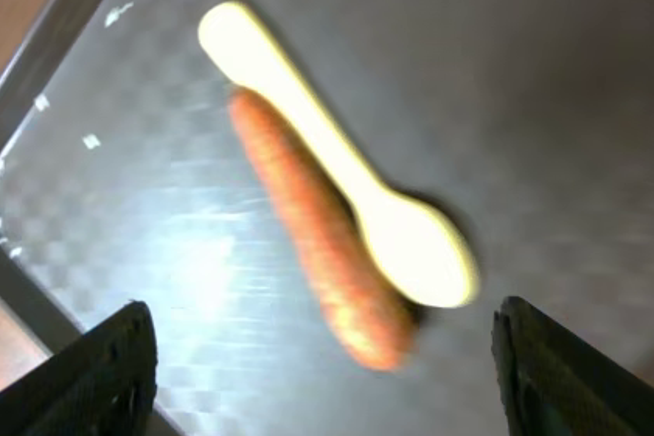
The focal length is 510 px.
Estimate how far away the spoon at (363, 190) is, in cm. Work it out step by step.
Physical span ≈ 16.7 cm
Edge pixels: (202, 19), (468, 302)
Span in pixels = √((468 - 202)² + (302 - 19)²) = 388 px
Depth = focal length × physical span / span in pixels = 510 × 16.7 / 388 = 22.0 cm
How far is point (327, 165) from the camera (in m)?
0.22
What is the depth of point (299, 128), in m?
0.22
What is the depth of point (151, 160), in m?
0.24
